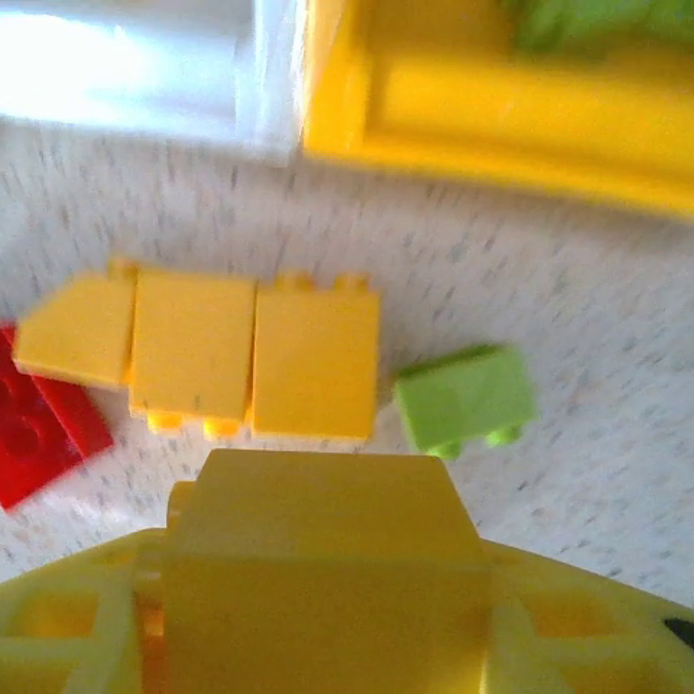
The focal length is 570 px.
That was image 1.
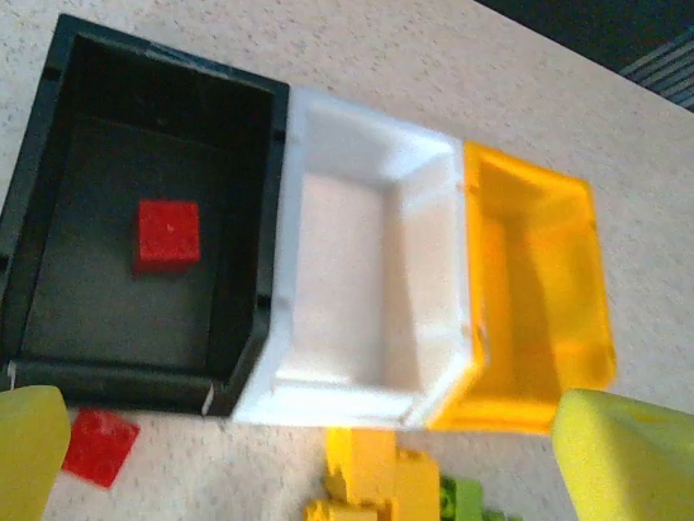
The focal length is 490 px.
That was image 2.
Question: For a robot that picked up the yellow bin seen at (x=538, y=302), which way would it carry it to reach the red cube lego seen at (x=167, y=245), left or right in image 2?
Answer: left

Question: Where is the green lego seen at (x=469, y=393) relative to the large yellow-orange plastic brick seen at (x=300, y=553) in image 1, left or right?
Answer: right

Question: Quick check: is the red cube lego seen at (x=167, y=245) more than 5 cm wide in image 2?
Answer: no

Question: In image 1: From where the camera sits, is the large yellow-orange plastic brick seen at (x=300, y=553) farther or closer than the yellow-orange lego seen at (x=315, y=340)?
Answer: closer

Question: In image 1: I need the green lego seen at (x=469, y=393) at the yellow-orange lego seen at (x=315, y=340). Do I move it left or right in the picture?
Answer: left

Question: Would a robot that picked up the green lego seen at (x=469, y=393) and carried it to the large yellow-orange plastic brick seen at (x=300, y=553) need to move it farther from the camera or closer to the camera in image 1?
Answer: closer

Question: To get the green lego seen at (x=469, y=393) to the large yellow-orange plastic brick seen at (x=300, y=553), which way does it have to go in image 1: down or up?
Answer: down

